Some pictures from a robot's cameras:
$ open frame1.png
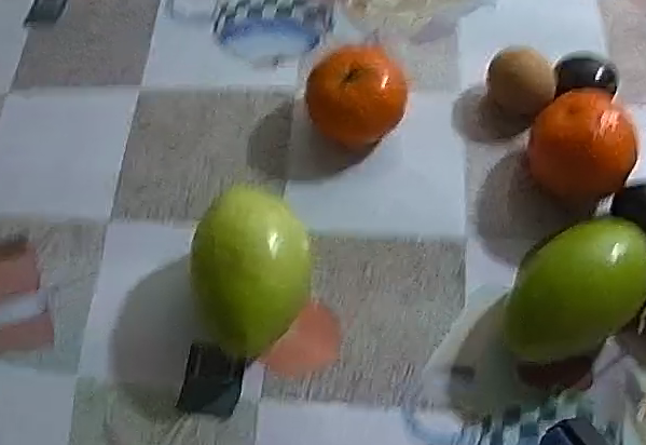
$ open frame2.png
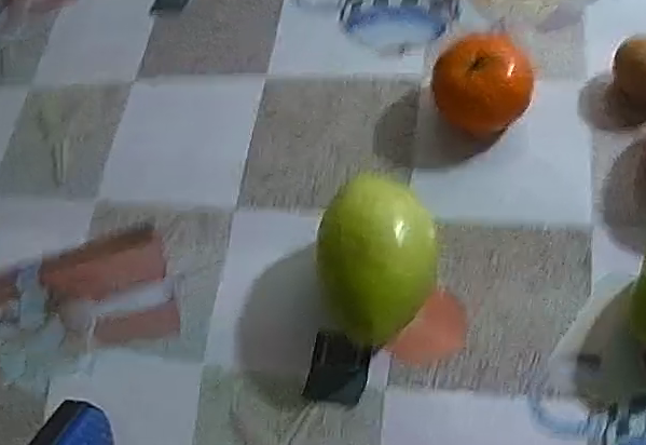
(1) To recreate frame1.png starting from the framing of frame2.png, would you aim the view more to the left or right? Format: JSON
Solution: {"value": "right"}
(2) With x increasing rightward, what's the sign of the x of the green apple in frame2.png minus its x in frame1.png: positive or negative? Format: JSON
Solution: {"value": "positive"}
